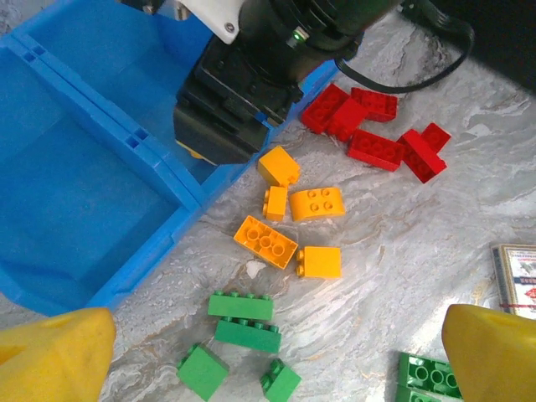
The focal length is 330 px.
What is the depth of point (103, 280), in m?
0.349
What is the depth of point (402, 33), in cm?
49.9
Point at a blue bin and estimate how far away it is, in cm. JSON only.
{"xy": [103, 193], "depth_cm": 37.9}
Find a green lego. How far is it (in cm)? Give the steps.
Location: (202, 370)
Endpoints: (185, 357), (219, 385)
Span in pixels = sqrt((219 - 185)^2 + (385 - 357)^2) = 44 px
Physical span ≈ 4.1 cm
Distance from the camera = focal length * physical span / span in pixels = 330 * 4.1 / 44 = 30.7 cm
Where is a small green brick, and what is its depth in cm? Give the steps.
Location: (237, 331)
Endpoints: (217, 327), (281, 341)
Span in pixels = sqrt((281 - 217)^2 + (341 - 327)^2) = 66 px
Physical span ≈ 6.3 cm
Distance from the camera = focal length * physical span / span in pixels = 330 * 6.3 / 66 = 31.5 cm
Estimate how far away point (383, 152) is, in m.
0.408
